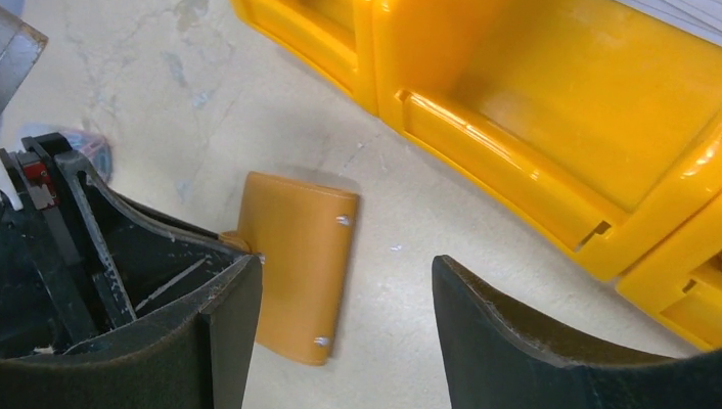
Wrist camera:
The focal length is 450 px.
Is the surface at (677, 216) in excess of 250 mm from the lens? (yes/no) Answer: No
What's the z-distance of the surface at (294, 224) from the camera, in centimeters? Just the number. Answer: 26
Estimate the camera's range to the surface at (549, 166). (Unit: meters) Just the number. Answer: 0.17
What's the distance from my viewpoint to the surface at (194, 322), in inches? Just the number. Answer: 3
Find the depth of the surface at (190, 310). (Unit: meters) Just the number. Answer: 0.09
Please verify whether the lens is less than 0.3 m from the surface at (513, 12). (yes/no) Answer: Yes
